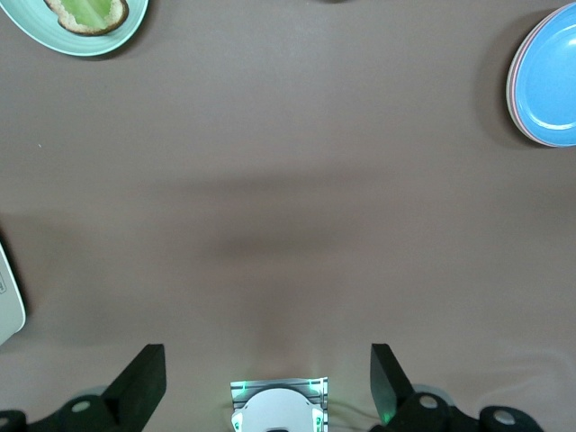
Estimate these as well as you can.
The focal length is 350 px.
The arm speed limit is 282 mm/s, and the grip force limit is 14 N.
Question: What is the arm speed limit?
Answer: The arm speed limit is 282 mm/s.

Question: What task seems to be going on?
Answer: The robot seems to be preparing or serving a sandwich.

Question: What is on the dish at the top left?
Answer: Bread with a green leaf-like topping

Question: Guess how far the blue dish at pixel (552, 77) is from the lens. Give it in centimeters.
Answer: about 51.5 centimetres

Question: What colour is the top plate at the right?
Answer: Blue

